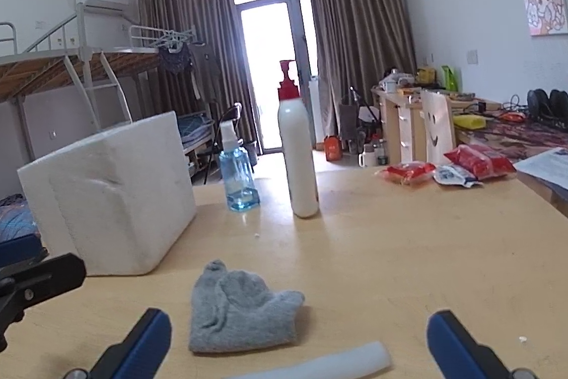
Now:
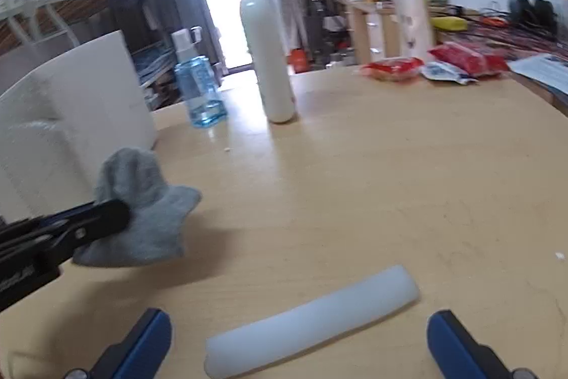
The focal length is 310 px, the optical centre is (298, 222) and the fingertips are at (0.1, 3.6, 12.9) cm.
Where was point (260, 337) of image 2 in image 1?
out of view
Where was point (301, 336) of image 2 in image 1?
out of view
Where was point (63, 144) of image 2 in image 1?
[120, 205]
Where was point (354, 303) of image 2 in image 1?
[340, 365]
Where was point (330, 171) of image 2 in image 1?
[340, 264]
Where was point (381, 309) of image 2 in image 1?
[361, 371]
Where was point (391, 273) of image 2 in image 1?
[371, 347]
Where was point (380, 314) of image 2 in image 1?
[360, 375]
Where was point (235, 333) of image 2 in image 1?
[245, 377]
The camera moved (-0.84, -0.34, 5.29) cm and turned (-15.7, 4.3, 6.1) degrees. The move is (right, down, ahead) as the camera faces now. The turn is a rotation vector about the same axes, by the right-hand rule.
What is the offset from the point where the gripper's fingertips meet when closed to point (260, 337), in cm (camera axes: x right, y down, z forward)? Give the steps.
Match in image 1: out of view, so can't triangulate
Estimated depth ≈ 13.9 cm
Right of the camera ≈ -1.8 cm
Down from the camera ≈ 5.4 cm
From the fingertips = (right, down, depth) − fingertips = (-1.8, 5.4, 13.9) − (0.1, 3.6, 12.9) = (-1.9, 1.8, 1.0) cm
Is that point where the fingertips would close? no
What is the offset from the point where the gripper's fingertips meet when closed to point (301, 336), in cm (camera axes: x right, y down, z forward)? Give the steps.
Match in image 1: out of view, so can't triangulate
Estimated depth ≈ 13.5 cm
Right of the camera ≈ 0.1 cm
Down from the camera ≈ 5.2 cm
From the fingertips = (right, down, depth) − fingertips = (0.1, 5.2, 13.5) − (0.1, 3.6, 12.9) = (0.0, 1.6, 0.6) cm
Is that point where the fingertips would close? maybe
